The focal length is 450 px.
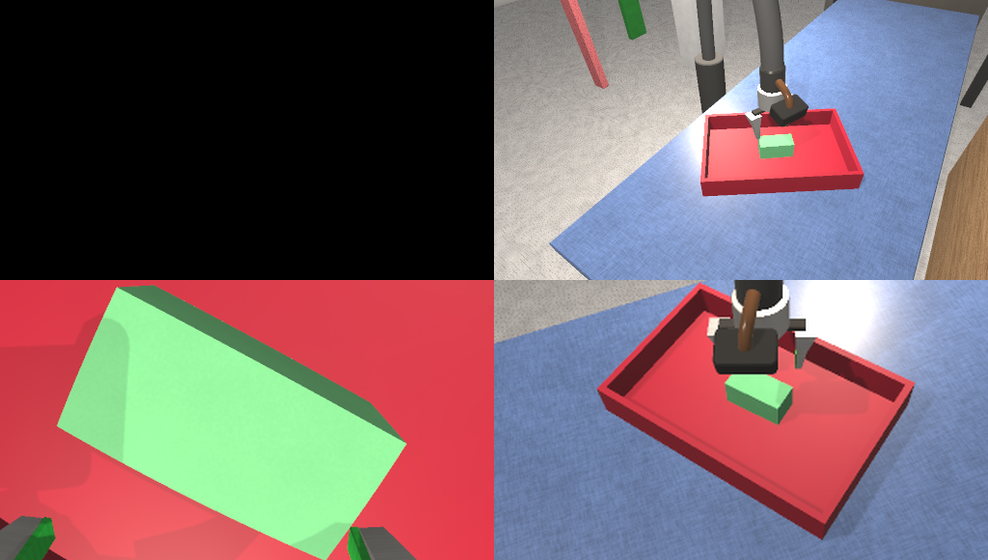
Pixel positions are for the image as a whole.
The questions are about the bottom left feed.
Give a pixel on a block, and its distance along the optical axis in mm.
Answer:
[228, 421], 94 mm

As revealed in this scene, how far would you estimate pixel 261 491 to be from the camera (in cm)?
9.9

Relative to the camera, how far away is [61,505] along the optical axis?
0.14 m

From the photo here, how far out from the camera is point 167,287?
0.12m

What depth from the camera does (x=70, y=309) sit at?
121mm

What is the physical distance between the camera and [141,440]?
0.10 meters

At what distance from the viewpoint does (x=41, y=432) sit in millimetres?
133

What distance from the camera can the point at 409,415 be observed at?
128 mm

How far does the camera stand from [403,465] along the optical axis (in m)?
0.13
